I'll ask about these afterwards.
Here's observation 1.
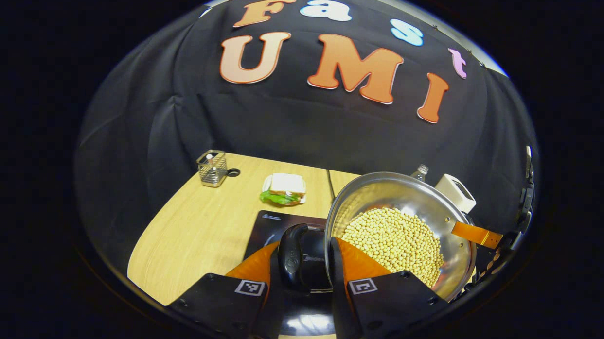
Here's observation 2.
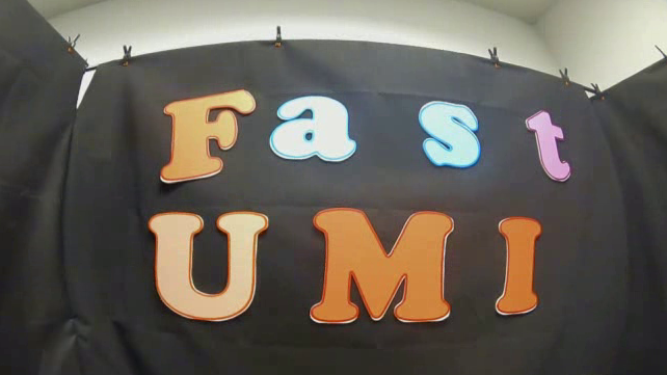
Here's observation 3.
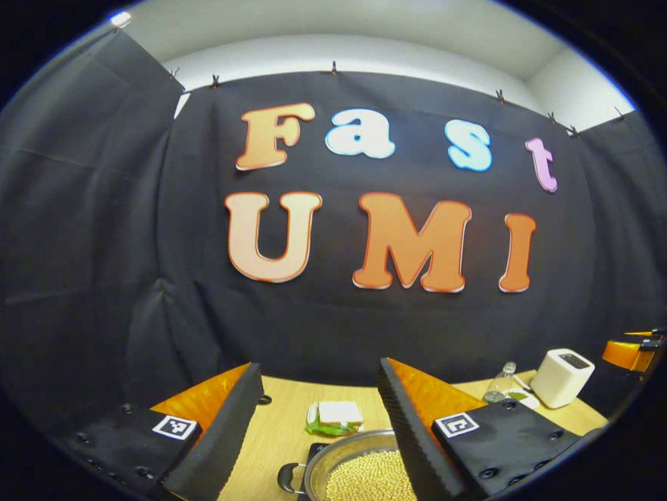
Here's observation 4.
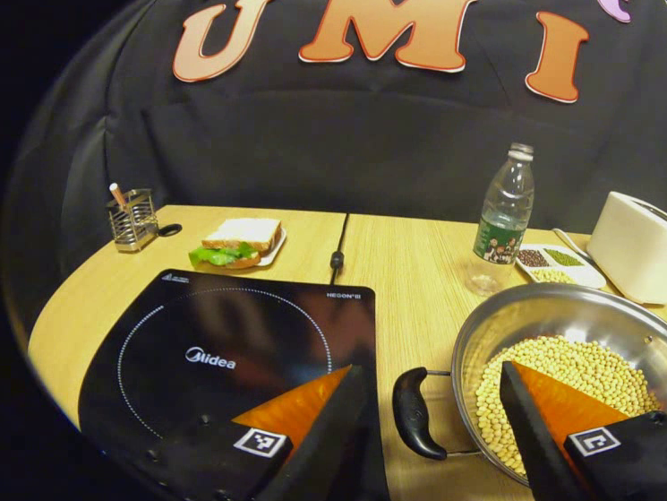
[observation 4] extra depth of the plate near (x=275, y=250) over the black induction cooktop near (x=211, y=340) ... 23.1 cm
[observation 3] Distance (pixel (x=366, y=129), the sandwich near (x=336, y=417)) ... 100.3 cm
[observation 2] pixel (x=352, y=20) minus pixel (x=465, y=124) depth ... 21.8 cm
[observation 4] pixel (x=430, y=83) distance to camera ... 48.7 cm
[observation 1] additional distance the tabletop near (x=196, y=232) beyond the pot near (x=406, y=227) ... 11.2 cm
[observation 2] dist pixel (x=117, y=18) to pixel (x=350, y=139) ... 123.3 cm
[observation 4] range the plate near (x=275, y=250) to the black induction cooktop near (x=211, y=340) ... 24.6 cm
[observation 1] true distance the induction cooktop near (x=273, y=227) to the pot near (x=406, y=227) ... 28.2 cm
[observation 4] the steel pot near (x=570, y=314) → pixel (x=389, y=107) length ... 55.0 cm
